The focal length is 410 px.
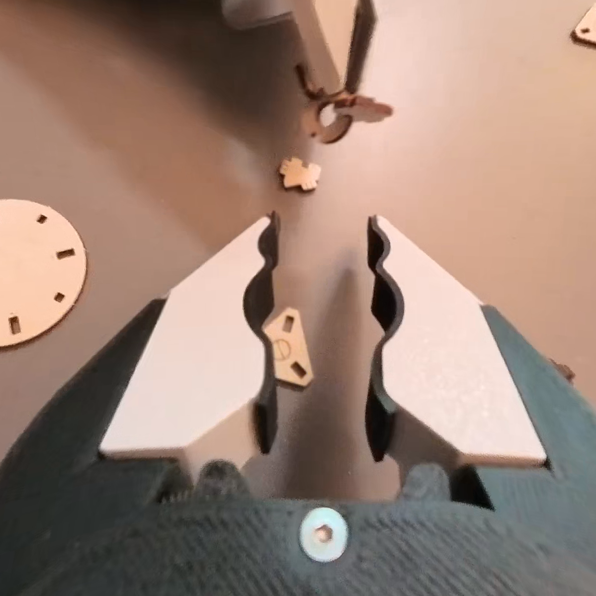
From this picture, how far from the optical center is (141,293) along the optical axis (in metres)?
0.158

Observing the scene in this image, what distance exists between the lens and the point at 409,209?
17.3 centimetres

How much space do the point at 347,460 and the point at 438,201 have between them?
114mm

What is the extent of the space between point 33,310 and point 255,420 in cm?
11.7

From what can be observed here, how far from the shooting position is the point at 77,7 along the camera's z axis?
170mm

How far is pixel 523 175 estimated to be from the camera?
0.180 m

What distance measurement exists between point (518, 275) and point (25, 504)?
18.0 cm

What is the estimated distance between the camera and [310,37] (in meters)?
0.108

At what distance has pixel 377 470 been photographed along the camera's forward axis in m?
0.158

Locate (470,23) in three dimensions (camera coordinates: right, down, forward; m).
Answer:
(0.090, -0.142, 0.189)

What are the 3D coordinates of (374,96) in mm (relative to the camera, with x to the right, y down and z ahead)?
(37, -95, 178)

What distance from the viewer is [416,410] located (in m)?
0.070

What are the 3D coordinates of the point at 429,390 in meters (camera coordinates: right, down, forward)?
(0.024, 0.016, 0.073)

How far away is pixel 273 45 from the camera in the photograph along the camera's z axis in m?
0.177

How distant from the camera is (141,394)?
7.6 cm
